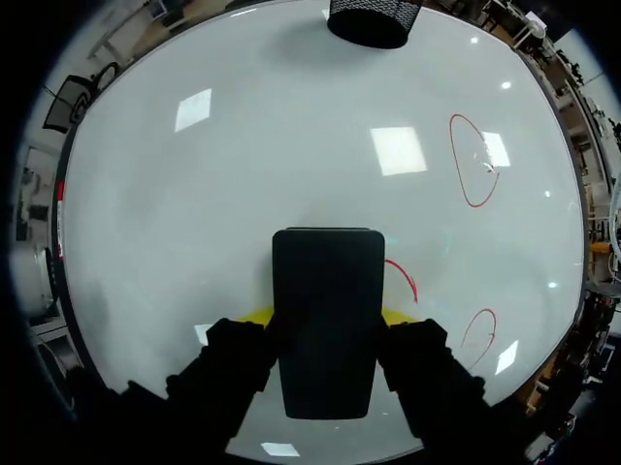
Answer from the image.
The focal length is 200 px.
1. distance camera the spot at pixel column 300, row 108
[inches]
Approx. 4.6 inches.
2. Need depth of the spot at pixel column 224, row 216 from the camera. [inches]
Approx. 4.5 inches.
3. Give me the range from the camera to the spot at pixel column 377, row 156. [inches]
Approx. 4.6 inches.
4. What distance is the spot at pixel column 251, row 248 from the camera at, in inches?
Approx. 4.5 inches.
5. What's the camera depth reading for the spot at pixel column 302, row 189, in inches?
Approx. 4.6 inches.
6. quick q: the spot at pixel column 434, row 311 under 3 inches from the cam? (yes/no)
No.
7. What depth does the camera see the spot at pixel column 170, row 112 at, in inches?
Approx. 4.5 inches.
